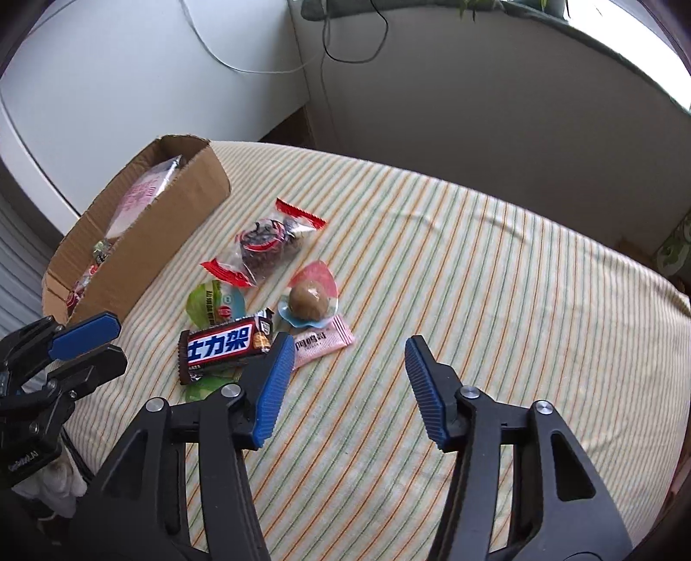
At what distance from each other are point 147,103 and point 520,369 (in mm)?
577

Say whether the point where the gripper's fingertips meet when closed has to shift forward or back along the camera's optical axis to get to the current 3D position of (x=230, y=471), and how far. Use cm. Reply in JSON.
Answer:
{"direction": "back", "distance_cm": 8.5}

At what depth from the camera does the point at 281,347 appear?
0.102 meters

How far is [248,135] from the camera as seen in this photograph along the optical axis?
522 millimetres

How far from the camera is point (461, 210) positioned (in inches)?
8.01

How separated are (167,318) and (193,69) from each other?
0.449 metres

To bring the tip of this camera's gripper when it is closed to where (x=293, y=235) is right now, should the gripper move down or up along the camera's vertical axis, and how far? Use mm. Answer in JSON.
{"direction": "up", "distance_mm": 63}

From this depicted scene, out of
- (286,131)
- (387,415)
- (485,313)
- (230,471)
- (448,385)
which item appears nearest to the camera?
(230,471)

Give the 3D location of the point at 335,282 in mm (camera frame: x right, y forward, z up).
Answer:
(-8, 185, -7)

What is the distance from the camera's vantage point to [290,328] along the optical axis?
0.564ft

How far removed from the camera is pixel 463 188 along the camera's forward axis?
0.216m

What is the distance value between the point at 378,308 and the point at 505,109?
1.719 feet

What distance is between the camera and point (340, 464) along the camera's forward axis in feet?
0.404

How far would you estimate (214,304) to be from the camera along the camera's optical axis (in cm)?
16.4

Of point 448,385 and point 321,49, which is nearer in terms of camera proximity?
point 448,385

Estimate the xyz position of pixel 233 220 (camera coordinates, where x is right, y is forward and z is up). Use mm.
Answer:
(-106, 231, 49)

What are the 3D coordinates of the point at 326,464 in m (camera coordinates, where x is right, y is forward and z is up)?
(-0.012, 0.124, -0.111)

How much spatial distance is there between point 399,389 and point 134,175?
395 mm

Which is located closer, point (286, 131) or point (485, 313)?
point (485, 313)

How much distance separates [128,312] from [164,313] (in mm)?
53

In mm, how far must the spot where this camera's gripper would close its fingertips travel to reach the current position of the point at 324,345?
36

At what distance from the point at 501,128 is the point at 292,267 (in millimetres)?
539

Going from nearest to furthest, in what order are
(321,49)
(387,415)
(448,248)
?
(387,415)
(448,248)
(321,49)

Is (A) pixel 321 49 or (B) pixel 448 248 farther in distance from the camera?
(A) pixel 321 49

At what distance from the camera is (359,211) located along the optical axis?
0.216 meters

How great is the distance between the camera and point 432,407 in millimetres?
75

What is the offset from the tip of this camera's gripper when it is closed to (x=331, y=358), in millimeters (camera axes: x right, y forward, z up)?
(-11, 29, -17)
